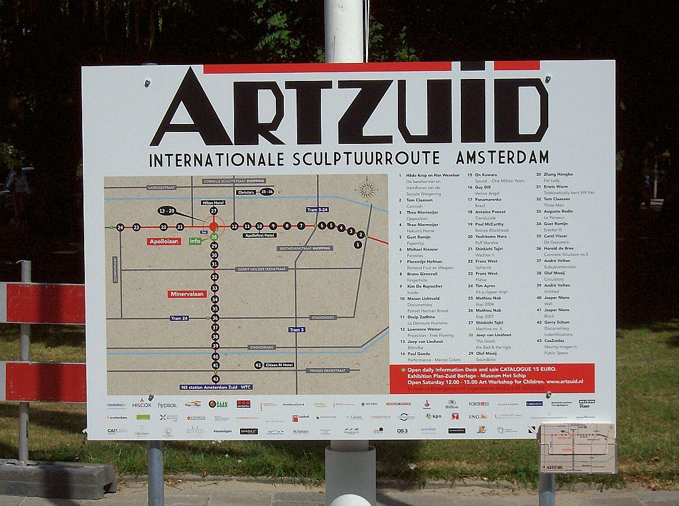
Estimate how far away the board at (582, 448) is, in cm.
590.0
